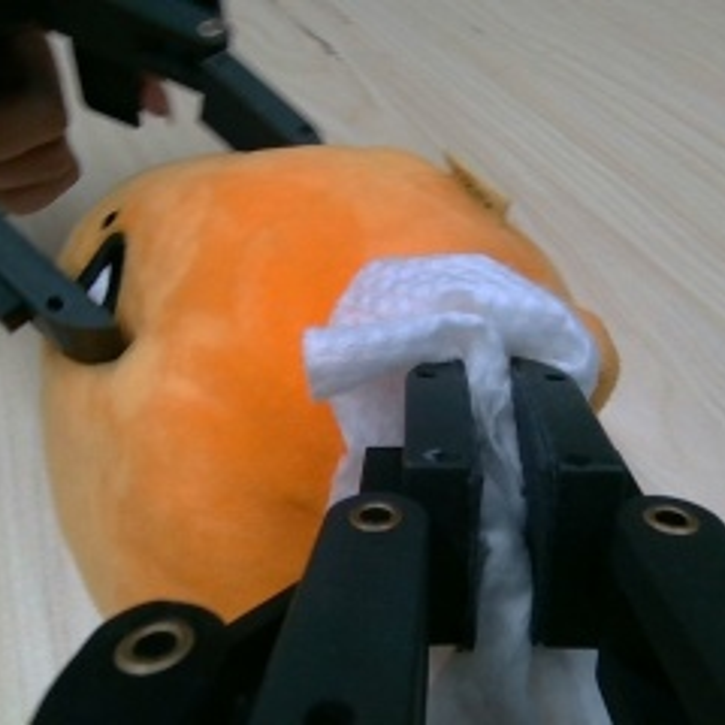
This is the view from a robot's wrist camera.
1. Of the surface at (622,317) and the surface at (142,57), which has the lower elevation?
the surface at (622,317)
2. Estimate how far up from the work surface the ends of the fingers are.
around 86 millimetres
